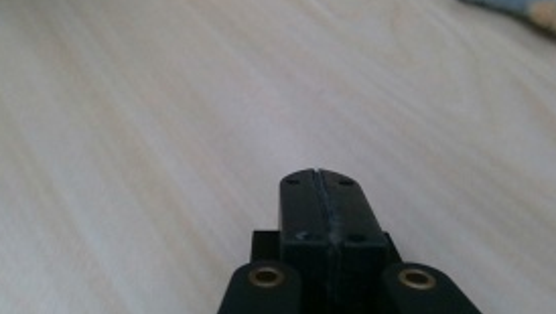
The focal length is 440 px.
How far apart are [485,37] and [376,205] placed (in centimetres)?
8.5

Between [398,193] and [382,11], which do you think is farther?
[382,11]

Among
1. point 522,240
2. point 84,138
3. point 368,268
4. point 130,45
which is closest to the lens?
point 368,268

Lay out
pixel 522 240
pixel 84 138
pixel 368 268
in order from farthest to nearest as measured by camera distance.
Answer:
pixel 84 138, pixel 522 240, pixel 368 268

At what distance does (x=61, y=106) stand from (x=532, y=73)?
0.171 m

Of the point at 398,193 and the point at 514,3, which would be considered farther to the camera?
the point at 514,3

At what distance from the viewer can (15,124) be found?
156 mm

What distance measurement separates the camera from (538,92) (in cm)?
15.8

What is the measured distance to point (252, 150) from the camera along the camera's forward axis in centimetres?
14.8

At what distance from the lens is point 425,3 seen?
180 millimetres

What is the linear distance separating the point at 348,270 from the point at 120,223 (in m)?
0.087

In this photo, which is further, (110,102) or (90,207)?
(110,102)

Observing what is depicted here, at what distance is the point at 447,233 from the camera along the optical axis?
133 millimetres

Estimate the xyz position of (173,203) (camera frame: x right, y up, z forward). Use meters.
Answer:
(-0.033, -0.015, 0.139)

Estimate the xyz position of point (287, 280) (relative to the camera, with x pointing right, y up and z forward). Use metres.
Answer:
(0.001, -0.019, 0.068)

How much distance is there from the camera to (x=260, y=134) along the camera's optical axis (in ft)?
0.495

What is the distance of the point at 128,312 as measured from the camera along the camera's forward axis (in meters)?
0.123

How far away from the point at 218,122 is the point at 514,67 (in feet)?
0.361

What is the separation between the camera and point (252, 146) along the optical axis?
0.488 feet

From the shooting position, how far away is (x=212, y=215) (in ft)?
0.449

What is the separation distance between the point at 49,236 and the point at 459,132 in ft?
0.451

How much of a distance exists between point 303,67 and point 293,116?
0.022m

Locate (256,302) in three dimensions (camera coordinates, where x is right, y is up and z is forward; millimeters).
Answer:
(-3, -21, 63)
